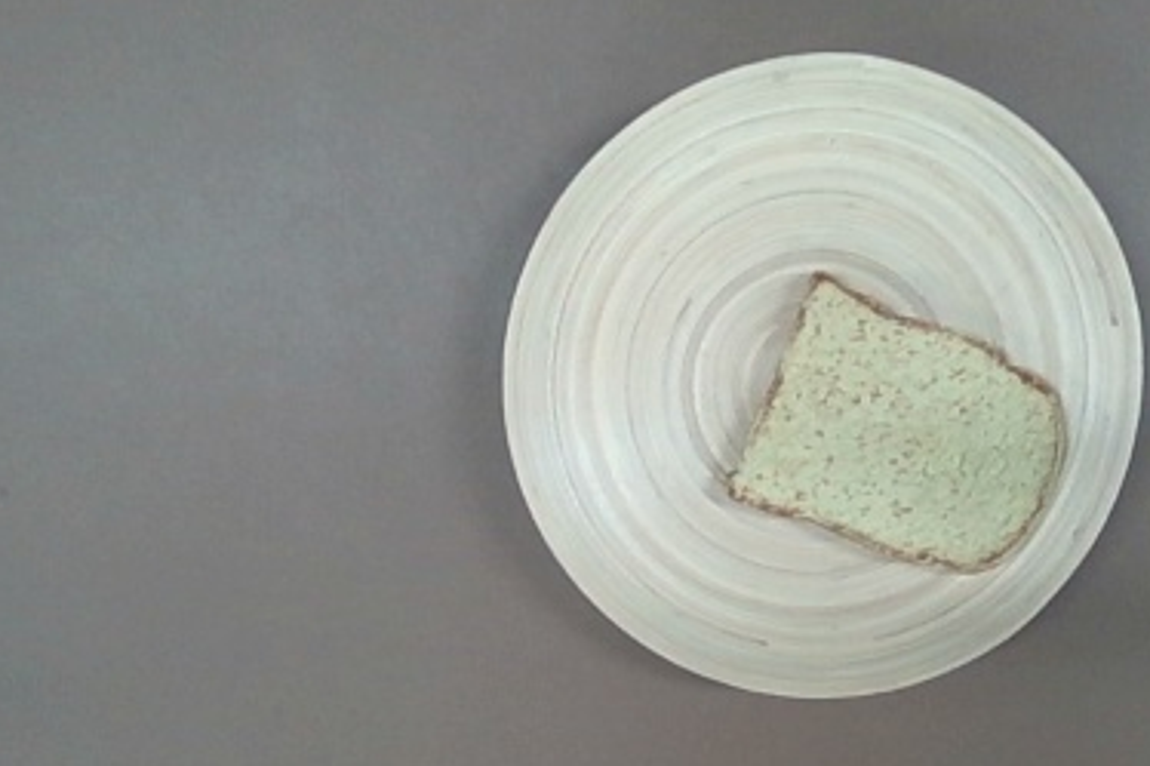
<question>Tell me how wide the plate seen at column 868, row 170 is.</question>
<answer>My estimate is 30.4 cm.</answer>
<question>Depth of the plate seen at column 868, row 170 from the viewer?</question>
<answer>Approximately 56.3 cm.</answer>
